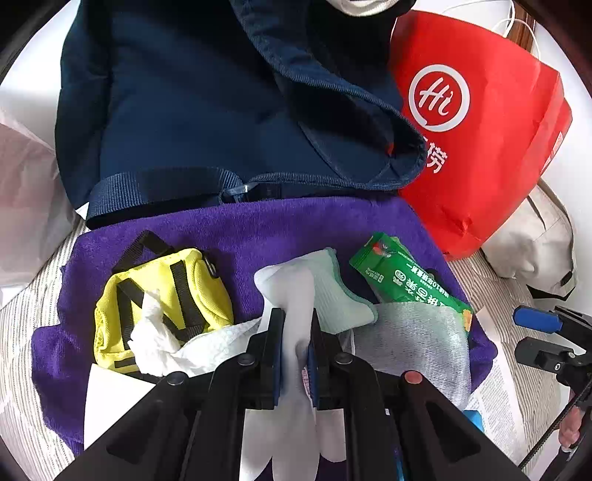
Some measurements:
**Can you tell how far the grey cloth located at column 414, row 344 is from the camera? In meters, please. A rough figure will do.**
0.14

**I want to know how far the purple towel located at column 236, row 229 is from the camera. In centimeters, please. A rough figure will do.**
18

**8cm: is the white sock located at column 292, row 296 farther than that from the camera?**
Yes.

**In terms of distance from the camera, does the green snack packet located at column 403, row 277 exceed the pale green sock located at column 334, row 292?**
Yes.

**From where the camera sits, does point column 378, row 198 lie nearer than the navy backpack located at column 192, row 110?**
No.

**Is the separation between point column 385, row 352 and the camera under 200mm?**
Yes.

